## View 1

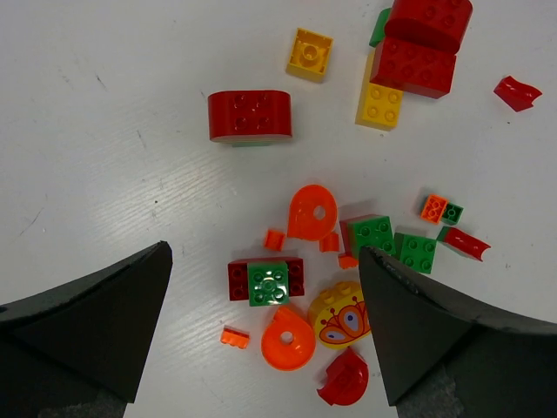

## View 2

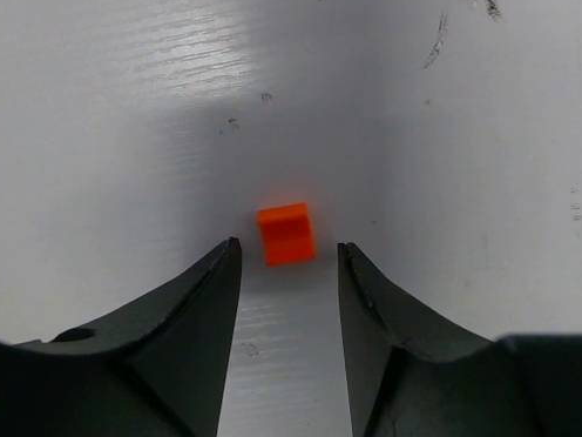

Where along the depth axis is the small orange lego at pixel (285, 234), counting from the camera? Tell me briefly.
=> The small orange lego at pixel (285, 234) sits about 5.9 in away.
